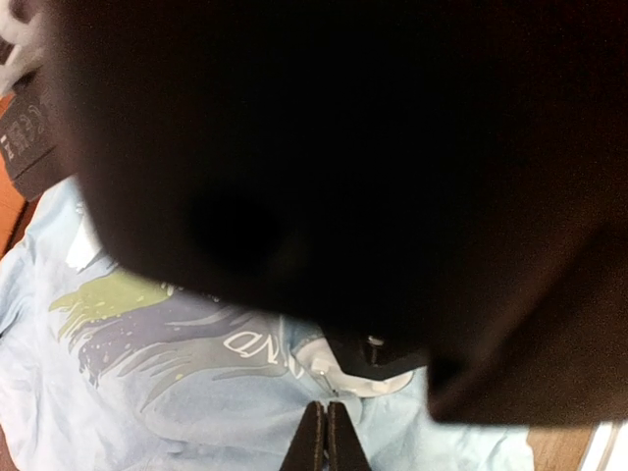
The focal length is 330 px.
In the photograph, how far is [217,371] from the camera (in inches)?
5.57

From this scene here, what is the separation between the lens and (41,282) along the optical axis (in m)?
0.20

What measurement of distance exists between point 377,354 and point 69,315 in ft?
0.69

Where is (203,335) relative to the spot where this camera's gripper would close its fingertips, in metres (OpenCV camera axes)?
(-0.061, -0.007, 0.064)

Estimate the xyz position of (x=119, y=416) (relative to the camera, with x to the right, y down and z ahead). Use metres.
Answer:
(-0.113, 0.095, 0.143)

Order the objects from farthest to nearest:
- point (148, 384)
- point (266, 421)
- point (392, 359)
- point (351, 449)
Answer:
point (148, 384) > point (266, 421) > point (392, 359) > point (351, 449)

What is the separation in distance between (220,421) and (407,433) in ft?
0.27

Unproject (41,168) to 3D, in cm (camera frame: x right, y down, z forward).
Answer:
(-5.7, -1.6, 4.9)

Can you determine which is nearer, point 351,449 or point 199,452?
point 351,449

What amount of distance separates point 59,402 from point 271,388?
0.16 meters

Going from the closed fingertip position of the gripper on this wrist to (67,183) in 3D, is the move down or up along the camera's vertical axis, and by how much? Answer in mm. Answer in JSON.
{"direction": "up", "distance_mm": 111}

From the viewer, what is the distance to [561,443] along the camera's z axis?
116 mm

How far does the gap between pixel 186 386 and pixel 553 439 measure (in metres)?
0.18

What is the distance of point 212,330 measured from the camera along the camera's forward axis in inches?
6.23

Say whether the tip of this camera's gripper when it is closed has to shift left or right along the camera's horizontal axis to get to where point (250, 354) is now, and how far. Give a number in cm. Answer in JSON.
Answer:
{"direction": "left", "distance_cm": 3.4}

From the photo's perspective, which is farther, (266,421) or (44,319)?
(44,319)

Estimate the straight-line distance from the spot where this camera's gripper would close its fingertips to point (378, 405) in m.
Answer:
0.05

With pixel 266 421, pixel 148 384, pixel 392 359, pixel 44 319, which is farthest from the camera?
pixel 44 319

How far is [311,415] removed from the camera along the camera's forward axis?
8.2 cm

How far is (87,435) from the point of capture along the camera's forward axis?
0.473 feet

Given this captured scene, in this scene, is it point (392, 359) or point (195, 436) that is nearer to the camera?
point (392, 359)

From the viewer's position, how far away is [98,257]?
0.642 ft

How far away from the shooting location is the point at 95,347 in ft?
0.54

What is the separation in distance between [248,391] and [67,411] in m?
0.14

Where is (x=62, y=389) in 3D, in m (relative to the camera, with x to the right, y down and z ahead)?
(-0.174, 0.096, 0.159)

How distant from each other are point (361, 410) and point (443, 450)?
43 millimetres

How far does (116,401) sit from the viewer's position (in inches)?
5.78
